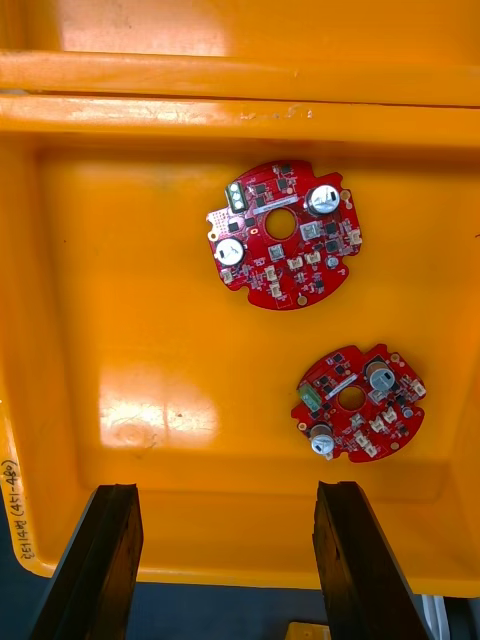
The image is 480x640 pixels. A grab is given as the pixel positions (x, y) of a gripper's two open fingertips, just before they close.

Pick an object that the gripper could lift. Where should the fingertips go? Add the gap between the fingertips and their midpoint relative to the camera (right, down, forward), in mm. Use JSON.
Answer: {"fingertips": [[297, 315], [323, 175]], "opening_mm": 90, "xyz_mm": [50, -38, 249]}

